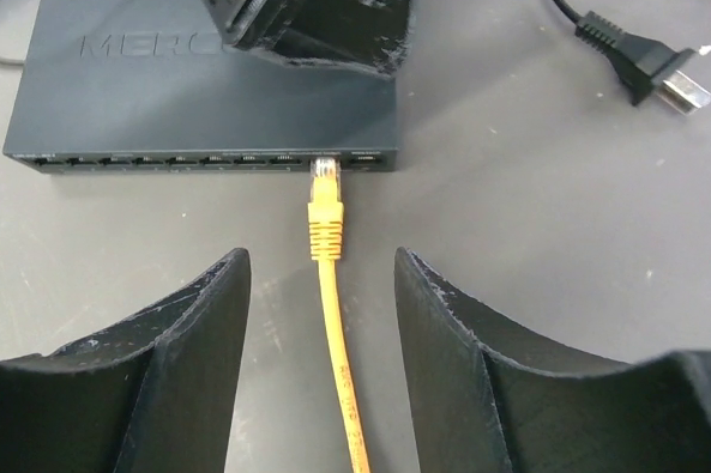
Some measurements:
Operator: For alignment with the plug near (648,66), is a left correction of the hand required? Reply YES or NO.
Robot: NO
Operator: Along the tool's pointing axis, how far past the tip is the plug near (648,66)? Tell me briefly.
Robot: Along the gripper's pointing direction, the plug near (648,66) lies ahead of the fingertips by 7.2cm.
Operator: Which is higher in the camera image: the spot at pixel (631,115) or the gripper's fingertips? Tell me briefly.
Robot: The spot at pixel (631,115) is higher in the camera image.
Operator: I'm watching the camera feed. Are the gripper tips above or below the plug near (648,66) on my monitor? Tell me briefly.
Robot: The gripper tips appear below the plug near (648,66) in the picture.
